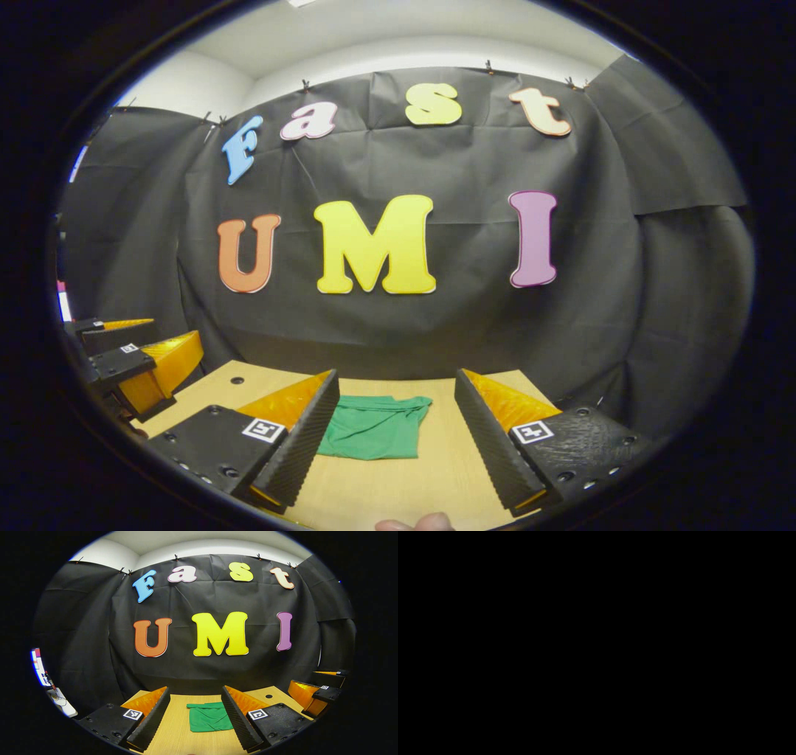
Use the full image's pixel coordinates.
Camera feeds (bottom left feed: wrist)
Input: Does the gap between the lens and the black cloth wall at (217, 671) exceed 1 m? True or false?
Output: False
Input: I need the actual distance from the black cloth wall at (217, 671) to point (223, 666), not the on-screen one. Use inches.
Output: Roughly 2.1 in
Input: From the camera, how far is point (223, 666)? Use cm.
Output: Roughly 61.9 cm
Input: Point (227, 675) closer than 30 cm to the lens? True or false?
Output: False
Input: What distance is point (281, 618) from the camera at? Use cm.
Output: Roughly 49.8 cm
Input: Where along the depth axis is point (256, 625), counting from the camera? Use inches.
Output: Roughly 23.2 in
